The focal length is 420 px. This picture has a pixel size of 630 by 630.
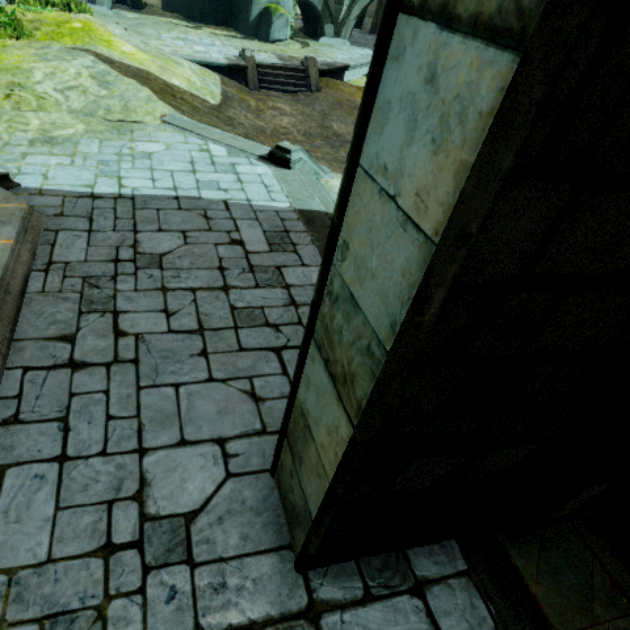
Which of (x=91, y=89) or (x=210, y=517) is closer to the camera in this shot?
(x=210, y=517)

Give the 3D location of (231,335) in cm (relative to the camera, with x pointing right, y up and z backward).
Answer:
(-112, -28, -545)

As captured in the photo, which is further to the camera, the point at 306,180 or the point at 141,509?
the point at 306,180

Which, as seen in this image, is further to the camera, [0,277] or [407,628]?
[0,277]

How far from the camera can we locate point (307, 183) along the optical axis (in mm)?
10050

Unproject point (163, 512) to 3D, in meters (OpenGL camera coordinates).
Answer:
(-1.35, -1.76, -3.46)

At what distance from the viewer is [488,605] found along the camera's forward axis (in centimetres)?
348

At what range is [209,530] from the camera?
3.43m

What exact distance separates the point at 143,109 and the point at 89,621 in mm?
12141

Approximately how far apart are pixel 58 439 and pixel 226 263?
376 centimetres

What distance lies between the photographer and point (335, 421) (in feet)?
8.32

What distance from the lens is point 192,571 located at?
10.3 feet

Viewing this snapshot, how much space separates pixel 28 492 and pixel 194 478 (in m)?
1.45

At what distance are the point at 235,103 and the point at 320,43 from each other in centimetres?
1408

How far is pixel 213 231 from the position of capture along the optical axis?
7.48m

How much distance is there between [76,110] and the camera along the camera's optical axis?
1085cm

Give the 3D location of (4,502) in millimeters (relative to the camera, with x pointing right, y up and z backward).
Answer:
(-2670, -1602, -3212)

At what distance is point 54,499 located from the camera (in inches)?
131

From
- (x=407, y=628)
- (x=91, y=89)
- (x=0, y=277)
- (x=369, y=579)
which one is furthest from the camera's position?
(x=91, y=89)

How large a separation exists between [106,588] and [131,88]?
43.7 feet

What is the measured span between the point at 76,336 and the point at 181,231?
3007 mm

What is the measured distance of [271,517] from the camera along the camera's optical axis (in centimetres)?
364

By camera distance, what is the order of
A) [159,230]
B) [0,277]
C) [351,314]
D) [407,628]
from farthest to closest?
1. [159,230]
2. [0,277]
3. [407,628]
4. [351,314]
